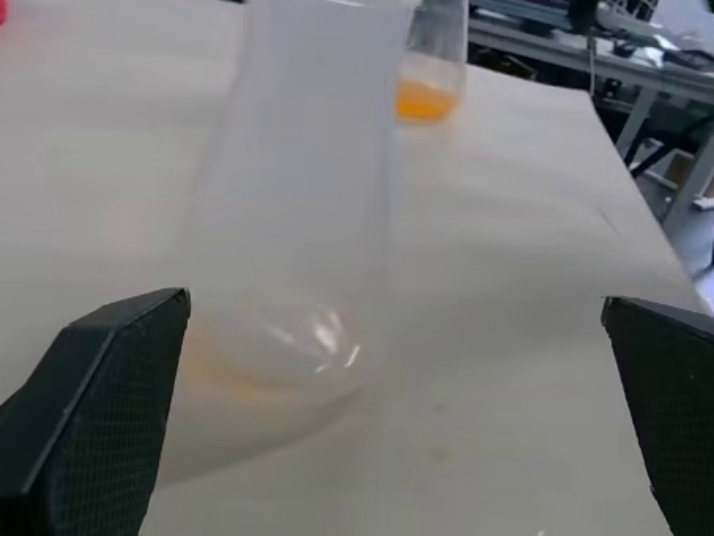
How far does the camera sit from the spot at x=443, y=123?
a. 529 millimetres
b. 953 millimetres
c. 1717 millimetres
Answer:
a.
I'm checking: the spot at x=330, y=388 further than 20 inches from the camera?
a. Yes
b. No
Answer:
b.
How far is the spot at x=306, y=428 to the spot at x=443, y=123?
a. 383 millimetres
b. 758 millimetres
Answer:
a.
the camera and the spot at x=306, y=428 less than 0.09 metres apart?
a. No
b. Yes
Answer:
a.
